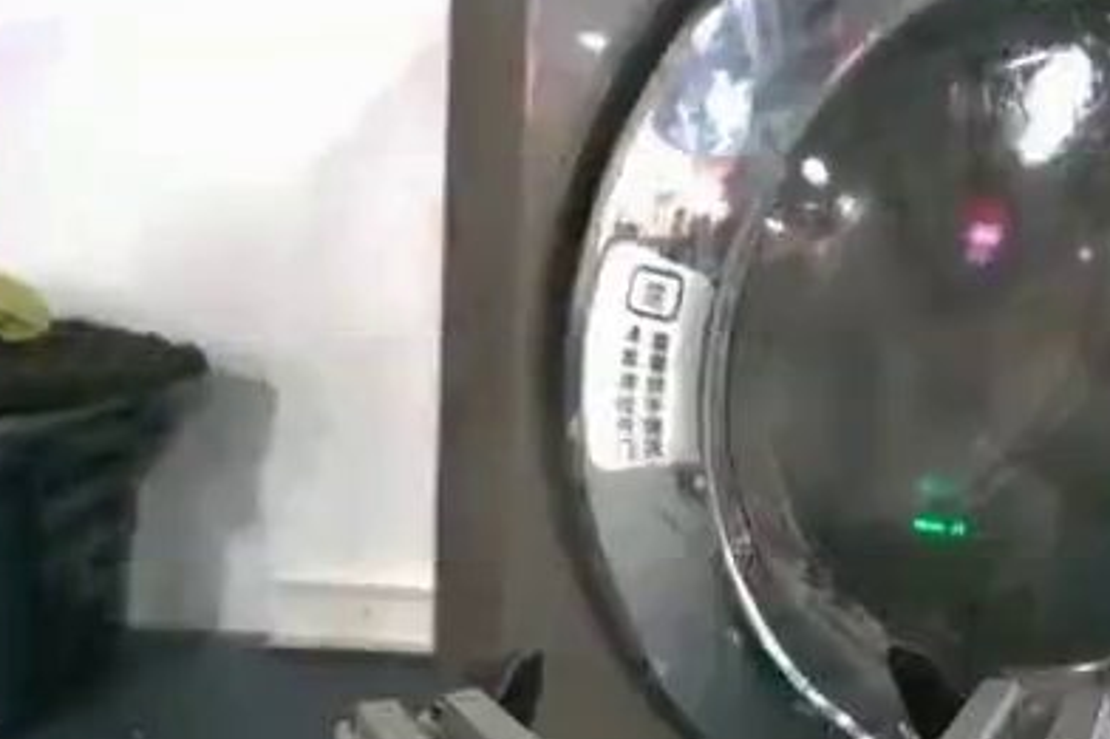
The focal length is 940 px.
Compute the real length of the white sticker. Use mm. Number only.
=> 102
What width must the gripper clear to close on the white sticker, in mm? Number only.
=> 54
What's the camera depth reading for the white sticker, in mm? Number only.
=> 437
